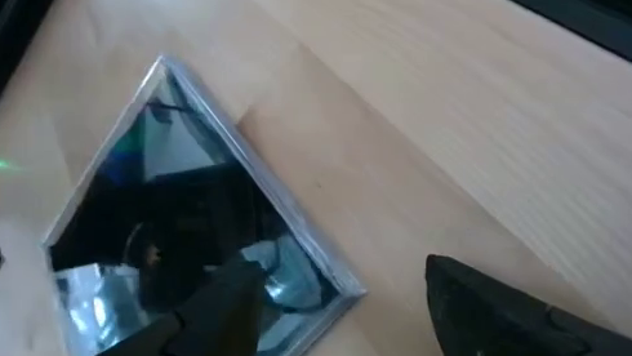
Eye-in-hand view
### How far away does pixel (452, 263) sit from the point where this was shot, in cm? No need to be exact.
About 10cm.

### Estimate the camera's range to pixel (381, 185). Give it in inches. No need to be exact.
About 4in.

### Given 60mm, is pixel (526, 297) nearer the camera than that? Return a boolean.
False

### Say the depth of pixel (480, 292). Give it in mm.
About 82mm.

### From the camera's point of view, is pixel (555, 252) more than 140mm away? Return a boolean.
False

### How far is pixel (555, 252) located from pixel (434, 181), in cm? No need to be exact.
About 3cm.

